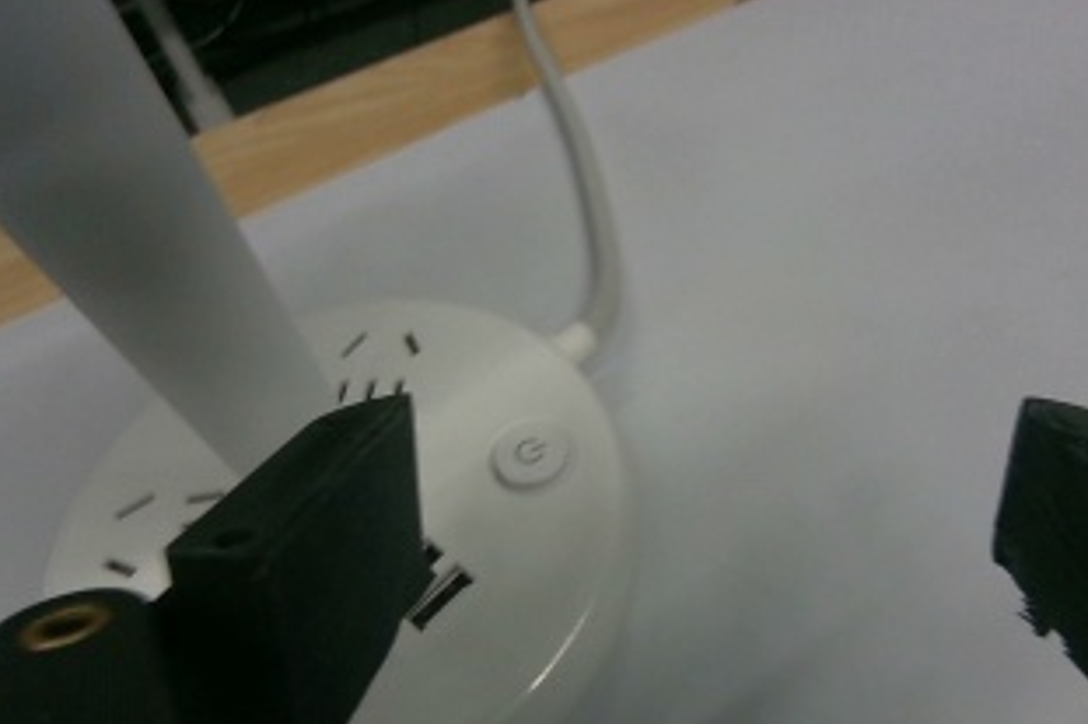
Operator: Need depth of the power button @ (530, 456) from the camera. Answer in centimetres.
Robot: Roughly 15.5 centimetres.
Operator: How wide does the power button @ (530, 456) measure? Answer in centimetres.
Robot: Roughly 1.5 centimetres.
